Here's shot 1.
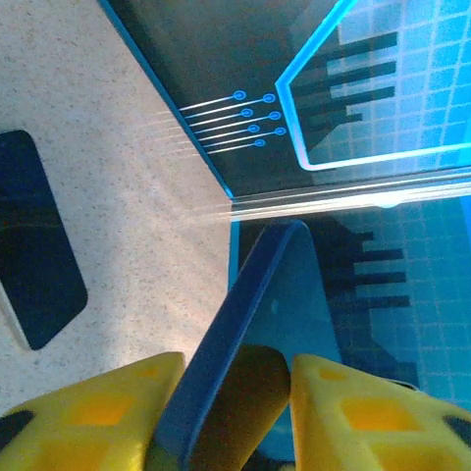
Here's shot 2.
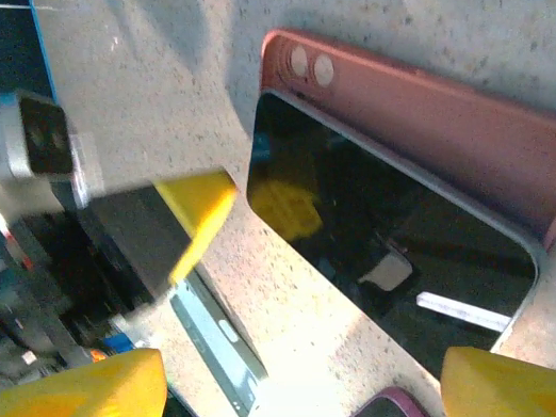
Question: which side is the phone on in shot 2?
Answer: right

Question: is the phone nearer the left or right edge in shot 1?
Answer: left

